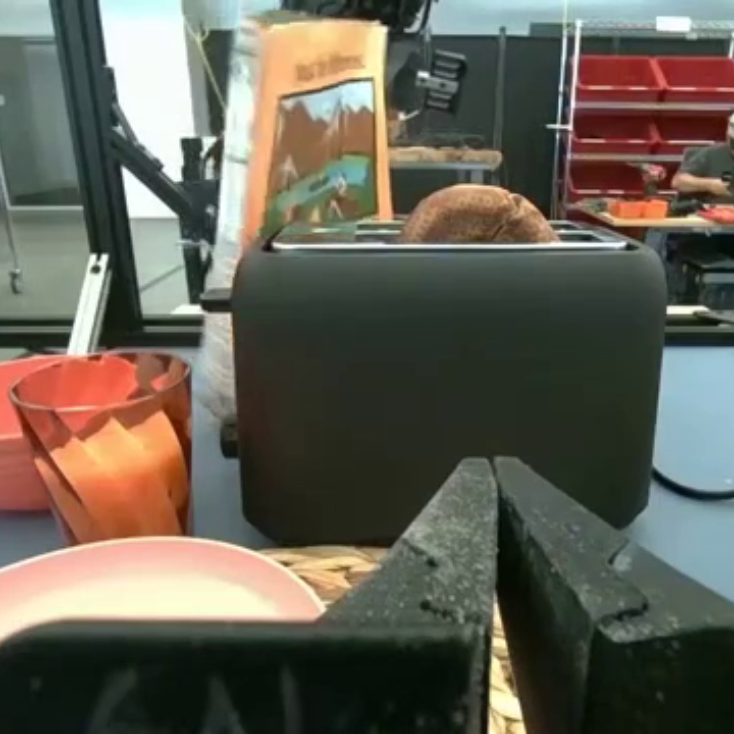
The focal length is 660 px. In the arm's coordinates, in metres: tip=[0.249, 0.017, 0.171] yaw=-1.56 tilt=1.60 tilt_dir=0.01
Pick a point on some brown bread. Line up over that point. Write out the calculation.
Brown bread: pixel (476, 213)
Where the gripper would land: below the picture
Error right in the picture: about 0.017 m
Error up in the picture: about 0.252 m
Picture right, in the arm's axes = (cos(yaw), sin(yaw)) = (cos(-1.56), sin(-1.56)) = (0.011, -1.000)
Picture up, in the arm's axes = (-sin(yaw), cos(yaw)) = (1.000, 0.011)
Move = error right * picture right + error up * picture up = 0.017 * (0.011, -1.000) + 0.252 * (1.000, 0.011) = (0.252, -0.014) m
New position = tip + move = (0.249, 0.017) + (0.252, -0.014) = (0.501, 0.003) m
Distance to move = sqrt(0.252^2 + (-0.014)^2) = 0.252 m
Lined up before the move (within 0.02 m)? 0.252 >= 0.02, so no
